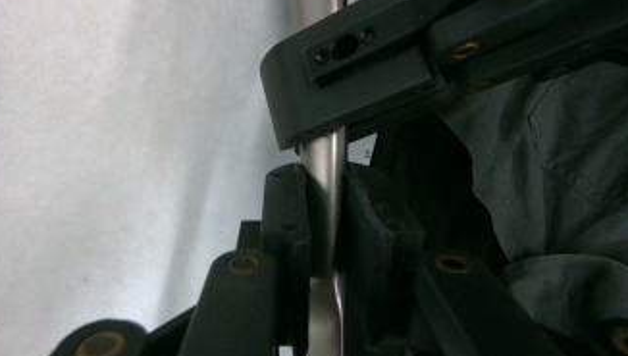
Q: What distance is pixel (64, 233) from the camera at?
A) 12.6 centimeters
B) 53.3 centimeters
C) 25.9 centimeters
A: A
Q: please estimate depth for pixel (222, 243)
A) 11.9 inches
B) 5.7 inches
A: B
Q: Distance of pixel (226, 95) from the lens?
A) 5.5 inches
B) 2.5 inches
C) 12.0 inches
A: A
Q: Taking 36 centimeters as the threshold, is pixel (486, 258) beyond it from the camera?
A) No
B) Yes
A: A
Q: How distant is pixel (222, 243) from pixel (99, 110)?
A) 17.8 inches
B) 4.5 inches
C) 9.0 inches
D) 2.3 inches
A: D
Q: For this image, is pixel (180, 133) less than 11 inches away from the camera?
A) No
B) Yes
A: B
